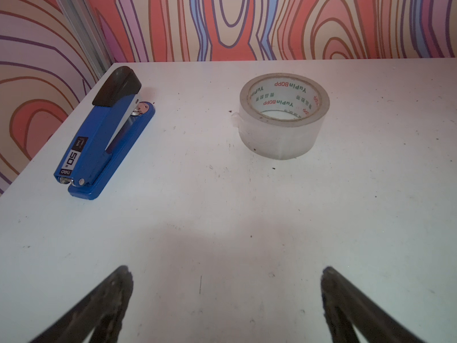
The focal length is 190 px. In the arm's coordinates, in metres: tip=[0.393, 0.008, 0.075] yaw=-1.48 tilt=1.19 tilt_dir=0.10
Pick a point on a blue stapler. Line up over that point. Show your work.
Blue stapler: at (116, 122)
Going straight down, the gripper lands at: (225, 300)
Offset right in the picture ≈ -0.123 m
Offset up in the picture ≈ 0.158 m
Picture right, in the arm's axes = (cos(yaw), sin(yaw)) = (cos(-1.48), sin(-1.48)) = (0.091, -0.996)
Picture up, in the arm's axes = (-sin(yaw), cos(yaw)) = (0.996, 0.091)
Move = offset right × picture right + offset up × picture up = -0.123 × (0.091, -0.996) + 0.158 × (0.996, 0.091) = (0.146, 0.137) m
New position = tip + move = (0.393, 0.008) + (0.146, 0.137) = (0.539, 0.145) m
Distance to move = √(0.146² + 0.137²) = 0.200 m
Lined up to begin with (within 0.02 m)? 0.200 ≥ 0.02, so no
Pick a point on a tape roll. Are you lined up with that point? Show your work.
Tape roll: at (285, 103)
Going straight down, the gripper lands at: (225, 300)
Offset right in the picture ≈ 0.082 m
Offset up in the picture ≈ 0.204 m
Picture right, in the arm's axes = (cos(yaw), sin(yaw)) = (cos(-1.48), sin(-1.48)) = (0.091, -0.996)
Picture up, in the arm's axes = (-sin(yaw), cos(yaw)) = (0.996, 0.091)
Move = offset right × picture right + offset up × picture up = 0.082 × (0.091, -0.996) + 0.204 × (0.996, 0.091) = (0.211, -0.063) m
New position = tip + move = (0.393, 0.008) + (0.211, -0.063) = (0.604, -0.055) m
Distance to move = √(0.211² + (-0.063)²) = 0.220 m
Lined up (within 0.02 m)? 0.220 ≥ 0.02, so no
